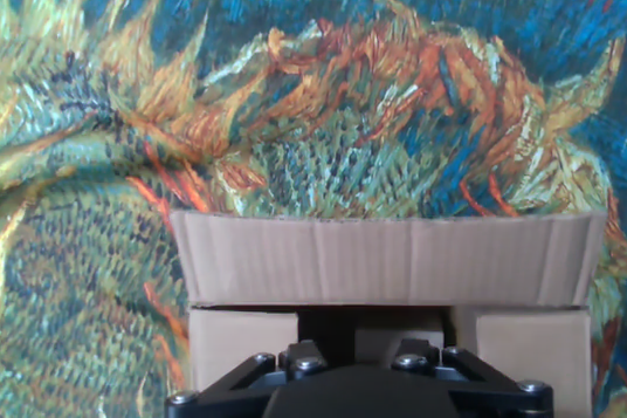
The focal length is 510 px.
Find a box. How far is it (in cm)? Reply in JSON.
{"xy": [467, 261], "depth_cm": 23.3}
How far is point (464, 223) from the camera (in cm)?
22.4
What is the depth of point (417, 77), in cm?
38.7
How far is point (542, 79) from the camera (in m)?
0.380
